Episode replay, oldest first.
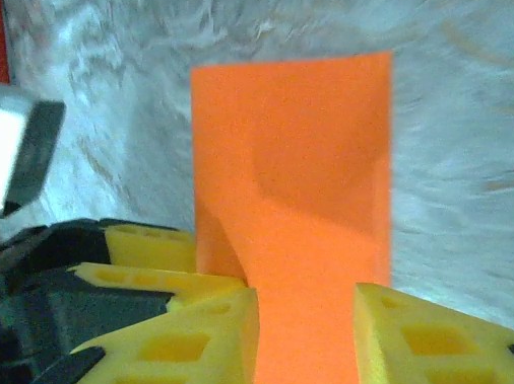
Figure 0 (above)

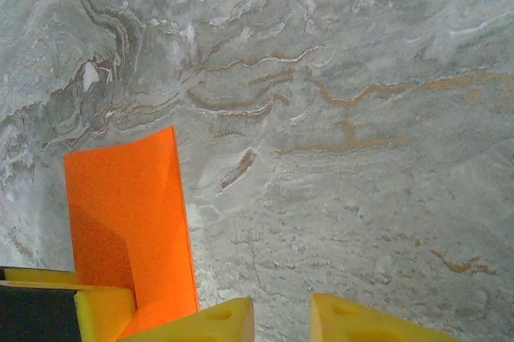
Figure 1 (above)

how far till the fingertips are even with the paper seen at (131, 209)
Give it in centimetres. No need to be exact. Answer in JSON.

{"answer_cm": 10}

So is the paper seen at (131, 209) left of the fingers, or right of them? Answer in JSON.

{"answer": "left"}

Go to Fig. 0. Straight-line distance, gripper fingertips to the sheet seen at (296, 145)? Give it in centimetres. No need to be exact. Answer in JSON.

{"answer_cm": 7}

